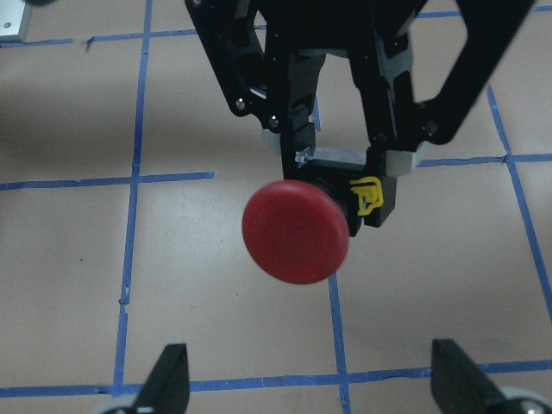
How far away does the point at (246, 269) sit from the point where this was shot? 469 mm
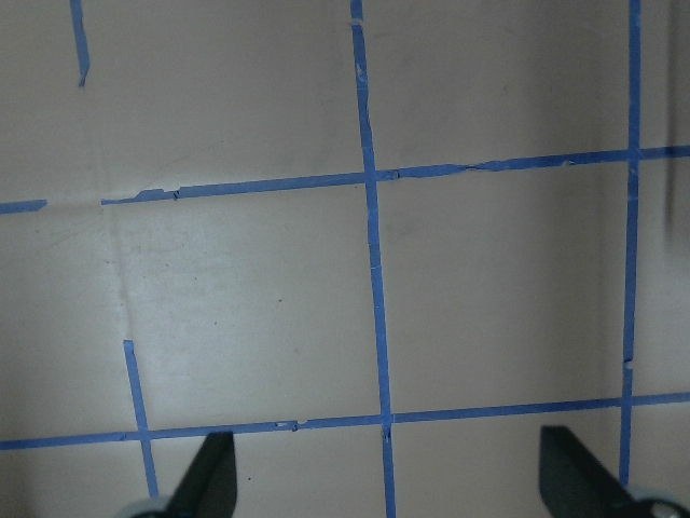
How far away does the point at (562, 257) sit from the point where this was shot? 471 mm
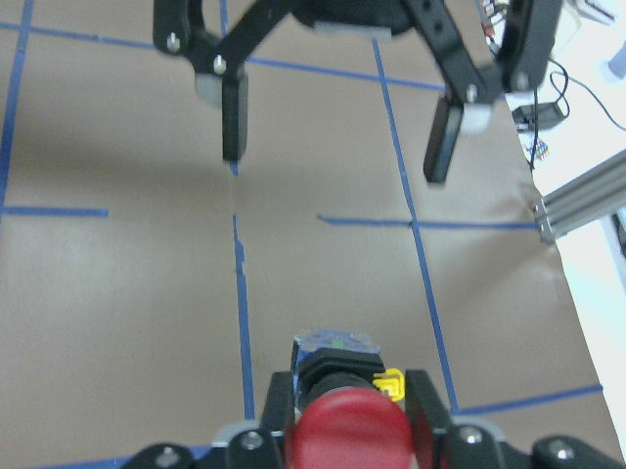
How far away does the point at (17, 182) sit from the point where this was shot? 460 mm
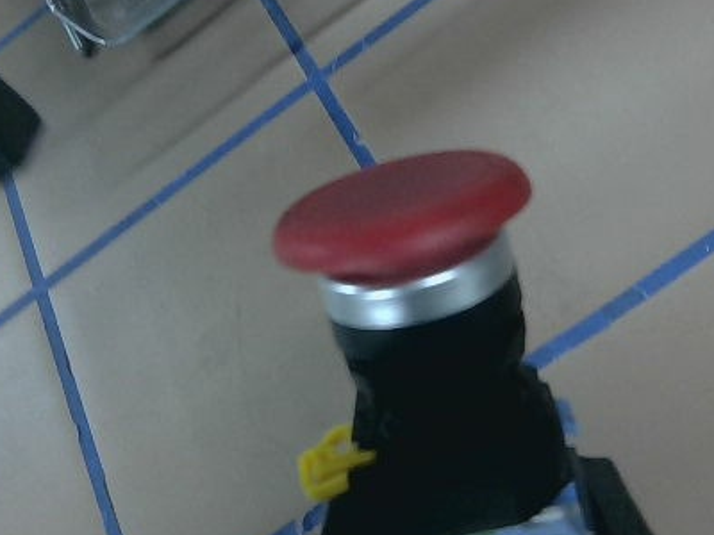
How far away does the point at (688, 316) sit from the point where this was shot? 400 mm
